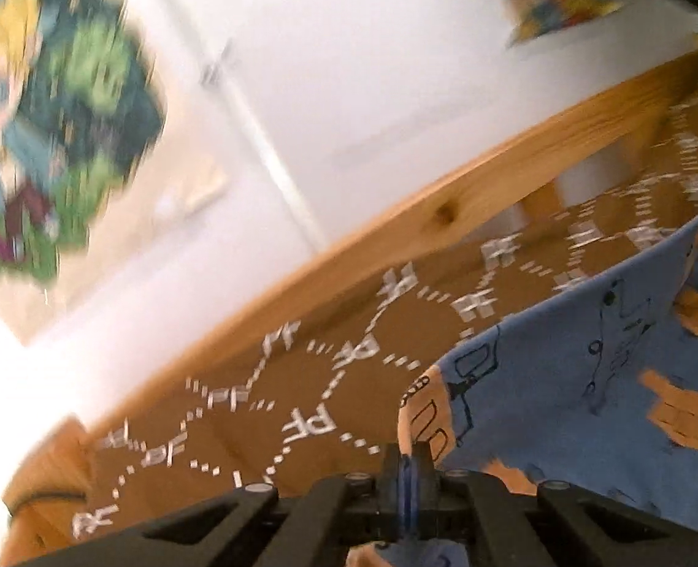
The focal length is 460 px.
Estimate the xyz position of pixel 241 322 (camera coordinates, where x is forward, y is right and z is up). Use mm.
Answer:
(329, -80, -27)

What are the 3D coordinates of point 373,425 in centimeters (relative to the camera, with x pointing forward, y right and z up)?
(24.1, 1.3, -7.8)

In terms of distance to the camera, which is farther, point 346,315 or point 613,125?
point 613,125

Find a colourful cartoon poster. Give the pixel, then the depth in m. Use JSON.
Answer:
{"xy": [43, 121], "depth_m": 0.370}

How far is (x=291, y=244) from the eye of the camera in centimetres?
46.2

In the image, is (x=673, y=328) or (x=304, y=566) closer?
(x=304, y=566)

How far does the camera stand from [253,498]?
8.1 cm

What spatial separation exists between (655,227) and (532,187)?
5.04 inches

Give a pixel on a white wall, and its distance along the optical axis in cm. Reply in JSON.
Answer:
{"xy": [338, 72], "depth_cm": 44.6}

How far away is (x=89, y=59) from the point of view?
372mm

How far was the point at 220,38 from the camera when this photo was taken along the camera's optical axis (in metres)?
0.406

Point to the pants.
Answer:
(560, 409)

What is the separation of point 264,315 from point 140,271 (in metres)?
0.180

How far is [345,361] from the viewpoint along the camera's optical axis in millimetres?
288

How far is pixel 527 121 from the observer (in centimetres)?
50.4

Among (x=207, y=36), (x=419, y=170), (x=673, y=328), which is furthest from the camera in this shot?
(x=419, y=170)

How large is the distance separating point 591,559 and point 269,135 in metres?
0.448

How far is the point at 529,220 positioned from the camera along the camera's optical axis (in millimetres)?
386

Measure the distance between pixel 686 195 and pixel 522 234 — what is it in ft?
0.542

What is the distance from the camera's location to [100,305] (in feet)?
1.374
